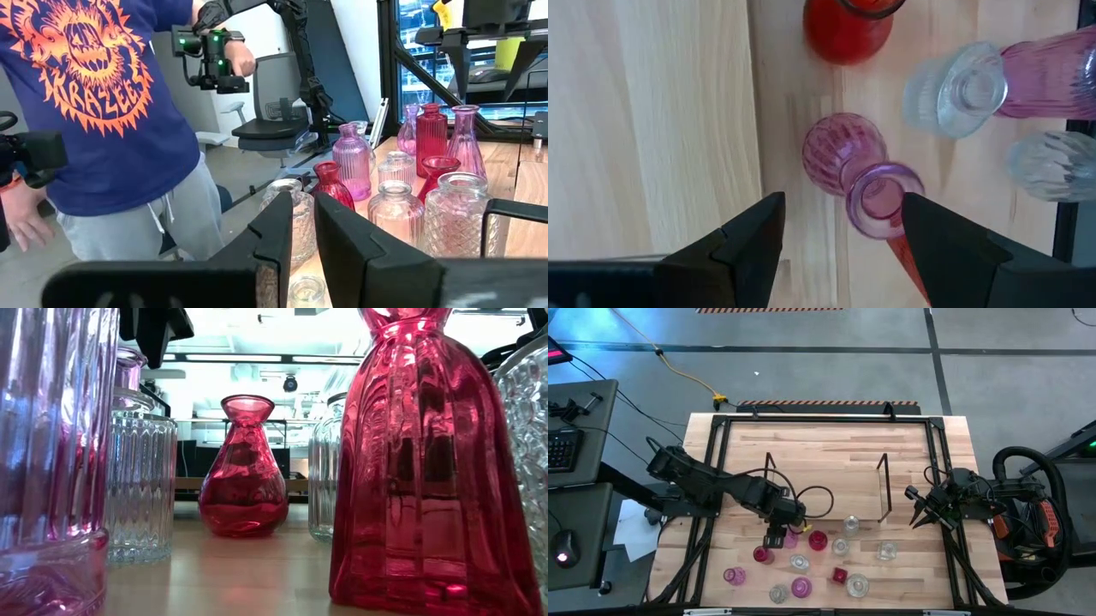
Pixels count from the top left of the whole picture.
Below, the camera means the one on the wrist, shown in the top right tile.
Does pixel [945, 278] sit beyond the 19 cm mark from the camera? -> No
